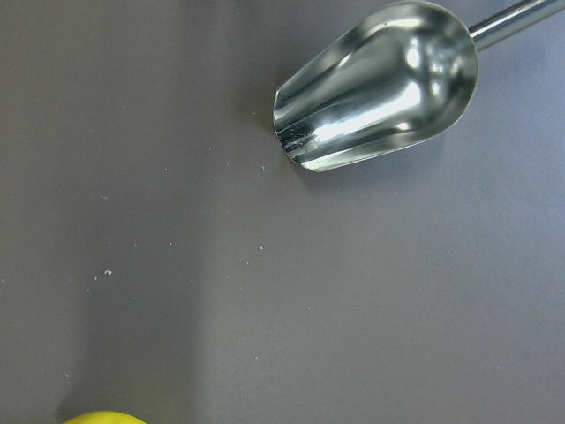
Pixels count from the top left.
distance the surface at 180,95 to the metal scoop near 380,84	152 mm
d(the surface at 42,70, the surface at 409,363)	368 mm
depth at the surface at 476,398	337 mm
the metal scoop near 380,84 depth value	300 mm
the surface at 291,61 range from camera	321 mm
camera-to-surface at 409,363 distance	333 mm
